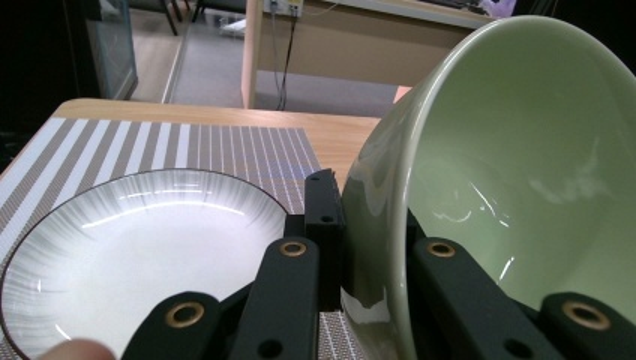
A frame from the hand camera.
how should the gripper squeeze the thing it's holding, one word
Gently
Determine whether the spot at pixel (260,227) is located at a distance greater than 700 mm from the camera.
no
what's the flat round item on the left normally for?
It's normally used for serving food.
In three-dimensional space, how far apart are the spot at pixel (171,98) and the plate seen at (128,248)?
1867 mm
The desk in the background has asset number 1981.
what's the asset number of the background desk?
The desk's asset number is 1981.
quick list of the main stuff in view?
A green bowl in the gripper, a white plate with a dark rim, and a striped placemat.
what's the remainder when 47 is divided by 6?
It's 5
